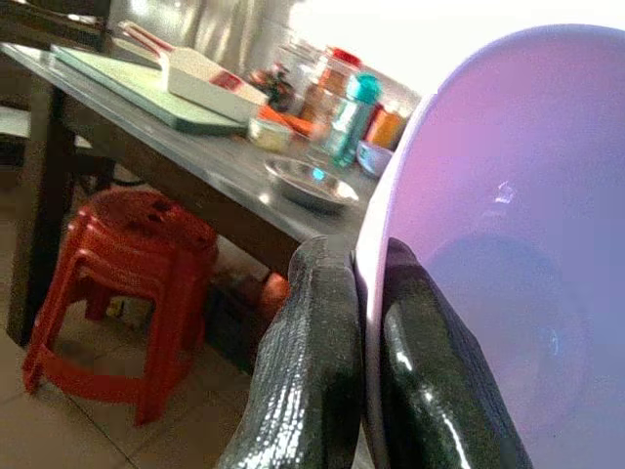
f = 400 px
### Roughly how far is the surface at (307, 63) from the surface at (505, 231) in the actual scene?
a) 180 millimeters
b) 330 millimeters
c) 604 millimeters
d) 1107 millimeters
d

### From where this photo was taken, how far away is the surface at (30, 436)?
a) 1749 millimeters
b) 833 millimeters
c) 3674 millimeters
b

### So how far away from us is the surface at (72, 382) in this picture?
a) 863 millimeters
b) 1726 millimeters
a

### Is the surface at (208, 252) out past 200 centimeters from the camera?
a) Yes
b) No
b

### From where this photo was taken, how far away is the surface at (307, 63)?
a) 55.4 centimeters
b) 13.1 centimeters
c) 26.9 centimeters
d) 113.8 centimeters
d

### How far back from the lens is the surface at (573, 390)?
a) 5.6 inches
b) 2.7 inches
a

